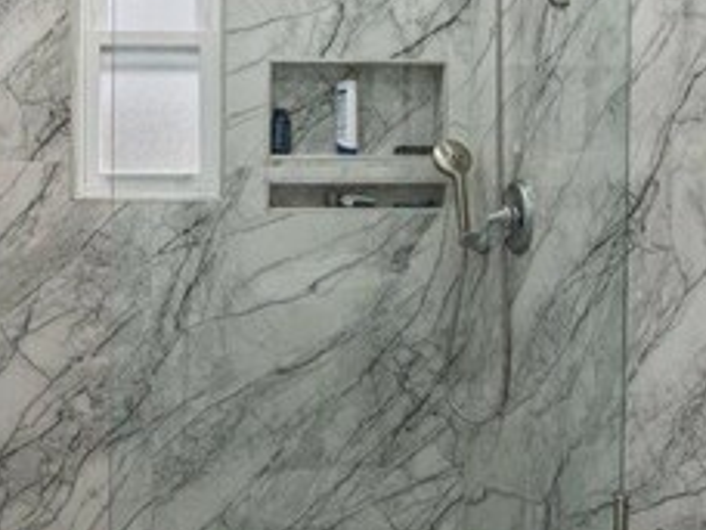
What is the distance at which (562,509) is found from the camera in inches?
75.3

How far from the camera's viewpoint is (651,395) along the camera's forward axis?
65.4 inches

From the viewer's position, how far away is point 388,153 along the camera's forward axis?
1829 millimetres

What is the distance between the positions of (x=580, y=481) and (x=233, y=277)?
0.79 m

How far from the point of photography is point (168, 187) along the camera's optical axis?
191 cm

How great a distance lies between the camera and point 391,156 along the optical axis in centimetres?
183

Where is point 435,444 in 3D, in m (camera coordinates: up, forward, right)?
(-0.36, 1.88, 0.15)

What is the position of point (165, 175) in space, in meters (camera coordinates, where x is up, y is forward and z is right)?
(0.20, 1.93, -0.43)

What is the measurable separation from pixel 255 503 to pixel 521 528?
559 millimetres

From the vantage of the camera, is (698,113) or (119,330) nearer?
(698,113)

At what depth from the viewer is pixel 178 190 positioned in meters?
1.88

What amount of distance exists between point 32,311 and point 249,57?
1276 mm

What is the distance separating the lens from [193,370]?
1755 millimetres

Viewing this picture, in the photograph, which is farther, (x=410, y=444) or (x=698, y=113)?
(x=410, y=444)

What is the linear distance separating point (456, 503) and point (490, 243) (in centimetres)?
54

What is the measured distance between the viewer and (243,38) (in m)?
1.77

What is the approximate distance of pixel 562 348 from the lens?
6.15 ft

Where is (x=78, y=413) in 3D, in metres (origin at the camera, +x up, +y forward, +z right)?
(-0.46, 2.66, -0.85)

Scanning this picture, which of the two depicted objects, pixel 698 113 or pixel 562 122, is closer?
pixel 698 113

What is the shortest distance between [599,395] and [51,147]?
66.7 inches

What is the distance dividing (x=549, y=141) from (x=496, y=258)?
0.86ft
